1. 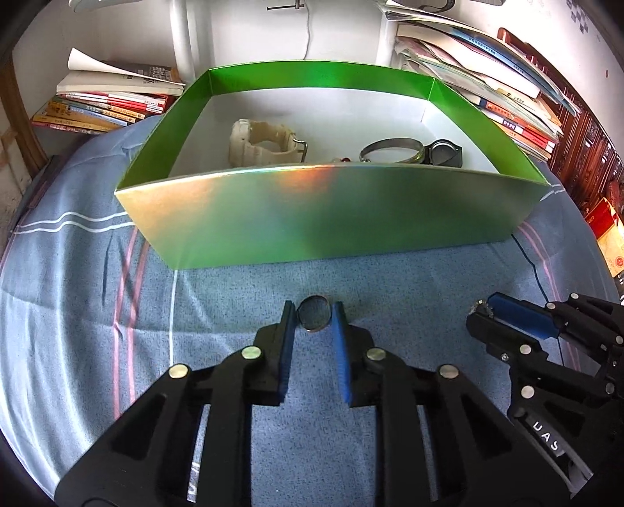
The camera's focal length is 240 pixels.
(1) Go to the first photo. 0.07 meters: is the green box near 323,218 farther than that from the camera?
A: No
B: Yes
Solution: B
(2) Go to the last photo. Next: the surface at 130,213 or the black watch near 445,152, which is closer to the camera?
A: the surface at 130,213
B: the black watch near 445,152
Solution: A
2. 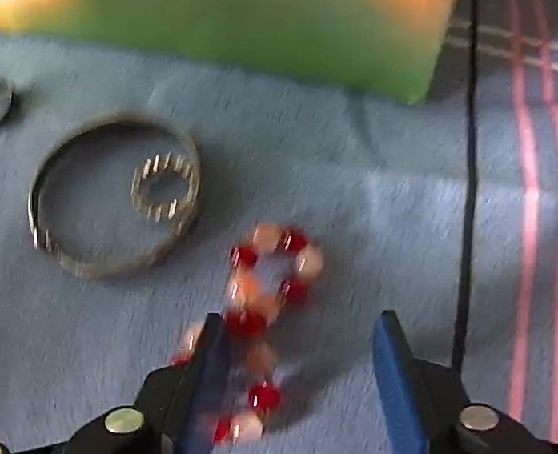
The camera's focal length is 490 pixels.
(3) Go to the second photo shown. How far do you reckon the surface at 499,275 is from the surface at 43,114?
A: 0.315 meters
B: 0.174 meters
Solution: B
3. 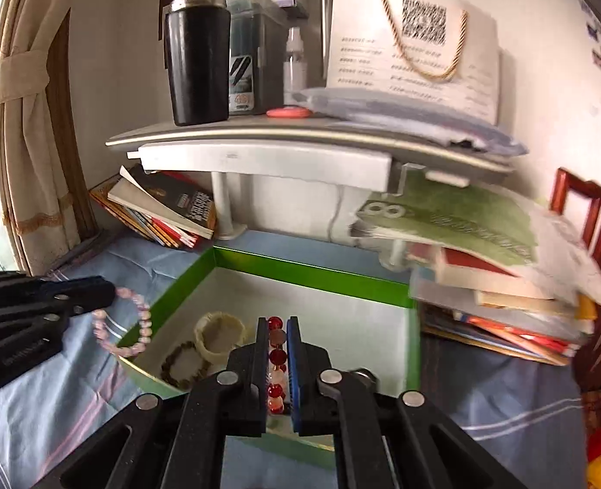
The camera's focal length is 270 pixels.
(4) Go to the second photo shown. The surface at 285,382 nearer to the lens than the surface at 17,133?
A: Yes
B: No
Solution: A
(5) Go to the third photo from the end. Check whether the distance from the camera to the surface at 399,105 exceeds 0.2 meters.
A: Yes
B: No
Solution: A
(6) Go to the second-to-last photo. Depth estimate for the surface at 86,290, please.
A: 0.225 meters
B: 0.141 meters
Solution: B
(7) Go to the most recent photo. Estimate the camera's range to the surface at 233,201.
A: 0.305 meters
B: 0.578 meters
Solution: B
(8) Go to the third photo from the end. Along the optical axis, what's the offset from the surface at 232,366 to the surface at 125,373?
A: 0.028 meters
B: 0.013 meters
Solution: A
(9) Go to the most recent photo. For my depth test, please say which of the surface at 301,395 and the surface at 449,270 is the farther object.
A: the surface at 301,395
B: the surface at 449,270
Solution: B
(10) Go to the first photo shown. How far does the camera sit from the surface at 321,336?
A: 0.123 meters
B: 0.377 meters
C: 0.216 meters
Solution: A
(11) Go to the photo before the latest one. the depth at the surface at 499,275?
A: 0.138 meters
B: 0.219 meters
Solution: A
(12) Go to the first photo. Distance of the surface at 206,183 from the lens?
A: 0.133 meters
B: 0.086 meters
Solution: B
